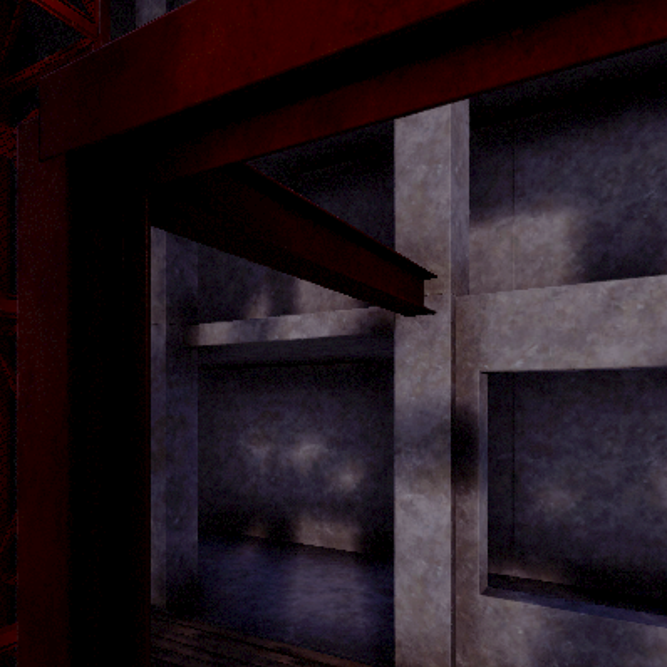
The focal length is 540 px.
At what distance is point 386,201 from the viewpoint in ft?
34.8

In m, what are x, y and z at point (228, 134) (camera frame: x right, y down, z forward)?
(-0.40, -0.74, 2.19)

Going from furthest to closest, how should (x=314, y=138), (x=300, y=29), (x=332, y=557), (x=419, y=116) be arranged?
(x=332, y=557) → (x=419, y=116) → (x=314, y=138) → (x=300, y=29)

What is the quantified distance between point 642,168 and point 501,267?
2.44m

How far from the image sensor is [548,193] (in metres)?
9.06

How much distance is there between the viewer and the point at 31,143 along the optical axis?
2239 mm

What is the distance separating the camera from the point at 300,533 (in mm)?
10745

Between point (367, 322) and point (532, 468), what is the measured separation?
14.6 ft

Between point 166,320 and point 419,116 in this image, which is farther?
point 166,320

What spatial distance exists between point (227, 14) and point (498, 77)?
0.82m

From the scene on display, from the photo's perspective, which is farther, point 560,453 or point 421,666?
point 560,453

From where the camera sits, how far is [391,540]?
970 cm

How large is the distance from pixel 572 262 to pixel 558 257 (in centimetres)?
23

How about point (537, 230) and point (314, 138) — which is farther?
point (537, 230)

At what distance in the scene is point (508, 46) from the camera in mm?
1647

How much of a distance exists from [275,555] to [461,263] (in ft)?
22.7

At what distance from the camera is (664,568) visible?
742 cm

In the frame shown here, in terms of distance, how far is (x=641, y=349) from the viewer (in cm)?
455

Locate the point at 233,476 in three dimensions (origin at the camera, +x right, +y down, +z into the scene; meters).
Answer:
(-2.24, 3.27, 11.83)

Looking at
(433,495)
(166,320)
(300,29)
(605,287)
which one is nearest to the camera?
(300,29)

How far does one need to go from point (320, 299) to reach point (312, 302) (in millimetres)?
211

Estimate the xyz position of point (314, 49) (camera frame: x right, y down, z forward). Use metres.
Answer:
(-0.05, -0.75, 1.56)

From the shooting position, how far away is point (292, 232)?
3.59 metres
